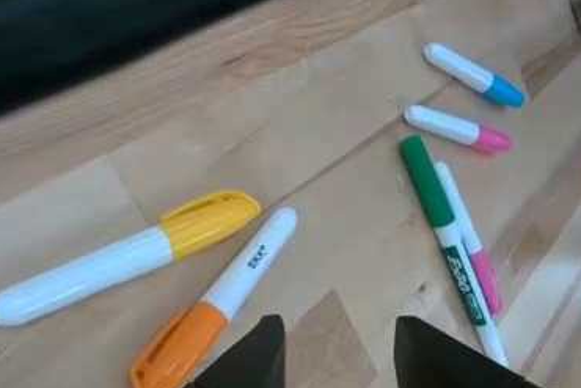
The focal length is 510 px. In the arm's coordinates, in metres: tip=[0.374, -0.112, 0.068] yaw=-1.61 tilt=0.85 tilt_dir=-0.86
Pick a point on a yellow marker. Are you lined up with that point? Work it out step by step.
Yellow marker: pixel (203, 223)
Spot straight below the gripper: (194, 346)
Offset right in the picture ≈ 0.000 m
Offset up in the picture ≈ 0.039 m
Picture right, in the arm's axes = (cos(yaw), sin(yaw)) = (cos(-1.61), sin(-1.61)) = (-0.039, -0.999)
Picture up, in the arm's axes = (-sin(yaw), cos(yaw)) = (0.999, -0.039)
Move = offset right · picture right + offset up · picture up = 0.000 · (-0.039, -0.999) + 0.039 · (0.999, -0.039) = (0.039, -0.002) m
New position = tip + move = (0.374, -0.112) + (0.039, -0.002) = (0.413, -0.114) m
Distance to move = √(0.039² + (-0.002)²) = 0.039 m
Lined up (within 0.02 m)? 0.039 ≥ 0.02, so no
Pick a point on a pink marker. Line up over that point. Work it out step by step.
Pink marker: pixel (471, 241)
Spot straight below the gripper: (194, 346)
Offset right in the picture ≈ 0.154 m
Offset up in the picture ≈ 0.054 m
Picture right, in the arm's axes = (cos(yaw), sin(yaw)) = (cos(-1.61), sin(-1.61)) = (-0.039, -0.999)
Picture up, in the arm's axes = (-sin(yaw), cos(yaw)) = (0.999, -0.039)
Move = offset right · picture right + offset up · picture up = 0.154 · (-0.039, -0.999) + 0.054 · (0.999, -0.039) = (0.048, -0.156) m
New position = tip + move = (0.374, -0.112) + (0.048, -0.156) = (0.422, -0.268) m
Distance to move = √(0.048² + (-0.156)²) = 0.163 m
Lined up before moving (within 0.02 m)? 0.163 ≥ 0.02, so no
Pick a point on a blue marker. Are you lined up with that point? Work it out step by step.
Blue marker: pixel (446, 60)
Spot straight below the gripper: (194, 346)
Offset right in the picture ≈ 0.140 m
Offset up in the picture ≈ 0.151 m
Picture right, in the arm's axes = (cos(yaw), sin(yaw)) = (cos(-1.61), sin(-1.61)) = (-0.039, -0.999)
Picture up, in the arm's axes = (-sin(yaw), cos(yaw)) = (0.999, -0.039)
Move = offset right · picture right + offset up · picture up = 0.140 · (-0.039, -0.999) + 0.151 · (0.999, -0.039) = (0.145, -0.146) m
New position = tip + move = (0.374, -0.112) + (0.145, -0.146) = (0.519, -0.258) m
Distance to move = √(0.145² + (-0.146)²) = 0.206 m
Lined up (within 0.02 m)? 0.206 ≥ 0.02, so no
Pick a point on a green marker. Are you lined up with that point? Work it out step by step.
Green marker: pixel (432, 197)
Spot straight below the gripper: (194, 346)
Offset right in the picture ≈ 0.125 m
Offset up in the picture ≈ 0.072 m
Picture right, in the arm's axes = (cos(yaw), sin(yaw)) = (cos(-1.61), sin(-1.61)) = (-0.039, -0.999)
Picture up, in the arm's axes = (-sin(yaw), cos(yaw)) = (0.999, -0.039)
Move = offset right · picture right + offset up · picture up = 0.125 · (-0.039, -0.999) + 0.072 · (0.999, -0.039) = (0.067, -0.128) m
New position = tip + move = (0.374, -0.112) + (0.067, -0.128) = (0.441, -0.240) m
Distance to move = √(0.067² + (-0.128)²) = 0.144 m
Lined up (within 0.02 m)? 0.144 ≥ 0.02, so no
